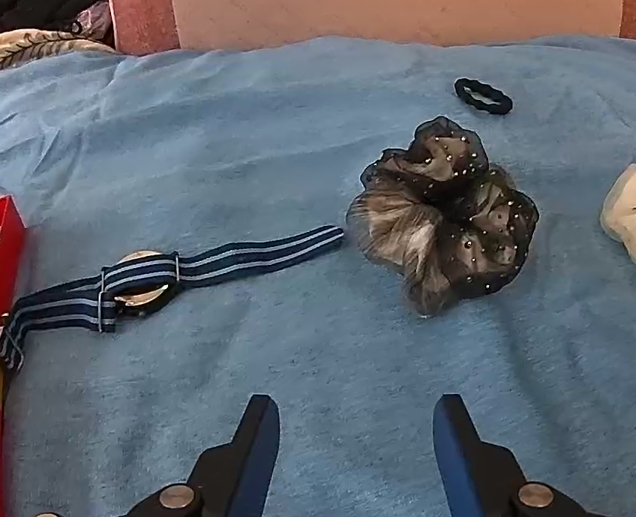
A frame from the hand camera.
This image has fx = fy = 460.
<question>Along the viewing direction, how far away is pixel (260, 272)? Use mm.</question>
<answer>Roughly 250 mm from the viewpoint.</answer>
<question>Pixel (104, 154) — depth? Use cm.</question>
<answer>Maybe 34 cm.</answer>
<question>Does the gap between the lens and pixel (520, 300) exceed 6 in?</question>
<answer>Yes.</answer>
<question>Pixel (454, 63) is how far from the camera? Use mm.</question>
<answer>It's about 450 mm away.</answer>
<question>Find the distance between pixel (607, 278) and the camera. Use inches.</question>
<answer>9 in, roughly.</answer>
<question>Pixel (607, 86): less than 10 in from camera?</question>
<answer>No.</answer>
